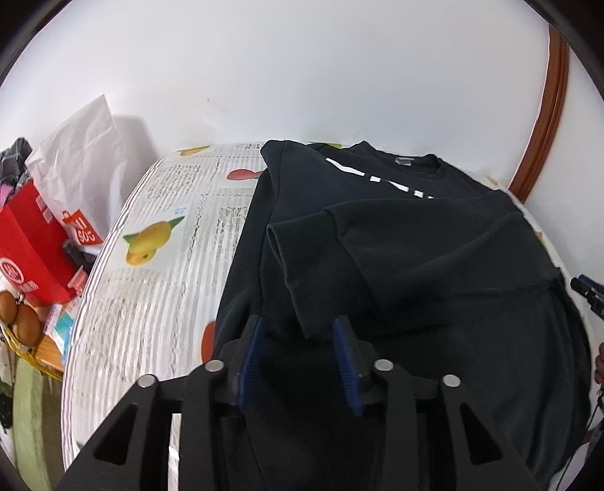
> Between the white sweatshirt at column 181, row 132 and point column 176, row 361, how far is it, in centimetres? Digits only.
Not in the image.
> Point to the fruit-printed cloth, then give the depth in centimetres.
column 159, row 242, 21.5 cm
